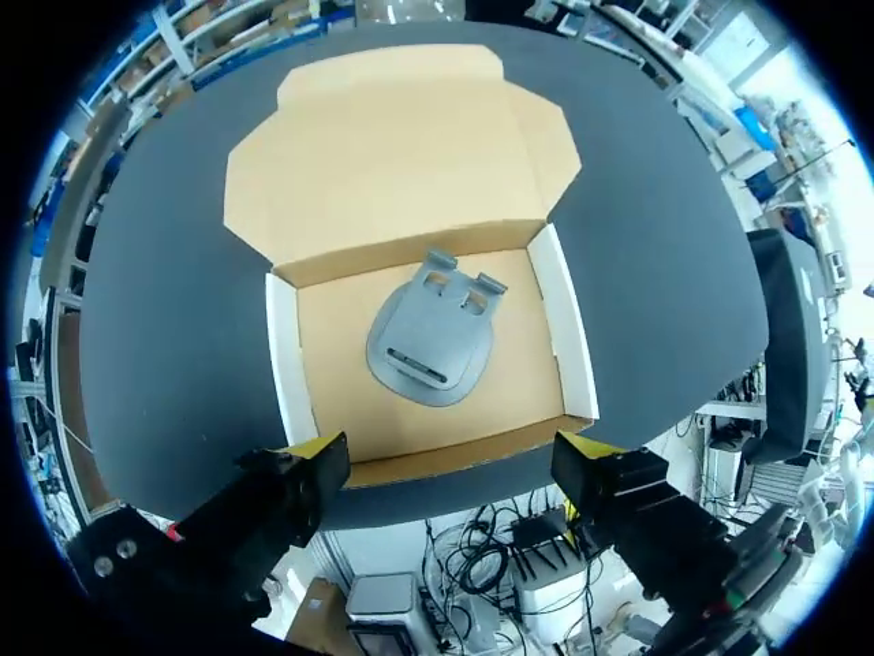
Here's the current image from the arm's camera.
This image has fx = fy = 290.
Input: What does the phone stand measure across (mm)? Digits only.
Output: 87
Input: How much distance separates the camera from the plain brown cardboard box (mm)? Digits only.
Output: 173
